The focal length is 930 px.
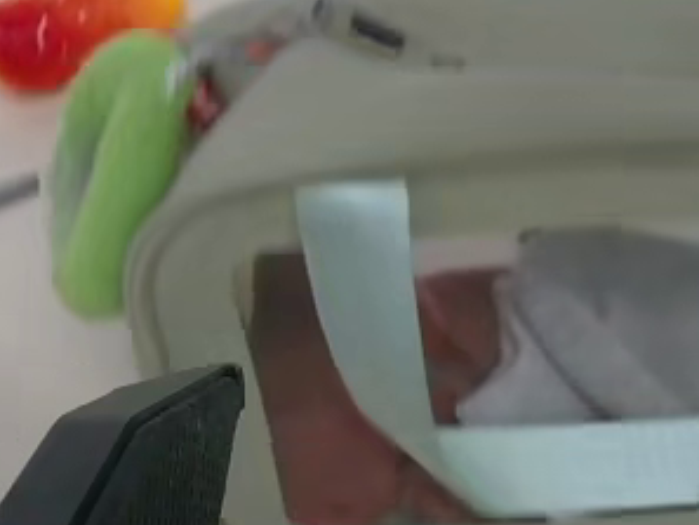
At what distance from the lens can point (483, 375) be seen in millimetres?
246

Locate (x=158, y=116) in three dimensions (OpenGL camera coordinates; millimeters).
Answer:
(-46, 35, -238)

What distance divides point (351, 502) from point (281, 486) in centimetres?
2.1

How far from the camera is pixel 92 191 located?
0.24 metres

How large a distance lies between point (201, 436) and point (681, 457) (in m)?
0.19

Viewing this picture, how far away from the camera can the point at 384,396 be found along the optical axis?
0.754 feet

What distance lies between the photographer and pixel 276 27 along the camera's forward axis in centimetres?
24.6

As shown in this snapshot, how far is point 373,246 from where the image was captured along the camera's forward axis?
0.682 ft

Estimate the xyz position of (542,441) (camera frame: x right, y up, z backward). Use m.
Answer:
(0.051, -0.048, -0.242)

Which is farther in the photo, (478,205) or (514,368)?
(514,368)

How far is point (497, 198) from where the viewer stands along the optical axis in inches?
8.01

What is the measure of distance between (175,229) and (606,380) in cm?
12.1

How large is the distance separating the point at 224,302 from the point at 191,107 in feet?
0.17

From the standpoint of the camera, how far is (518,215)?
0.21m

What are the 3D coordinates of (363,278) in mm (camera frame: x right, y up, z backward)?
(3, -4, -212)

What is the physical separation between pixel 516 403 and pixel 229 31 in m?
0.12

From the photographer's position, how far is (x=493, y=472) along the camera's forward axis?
0.24 m

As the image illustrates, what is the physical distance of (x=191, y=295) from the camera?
8.65 inches

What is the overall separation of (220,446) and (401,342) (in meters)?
0.13
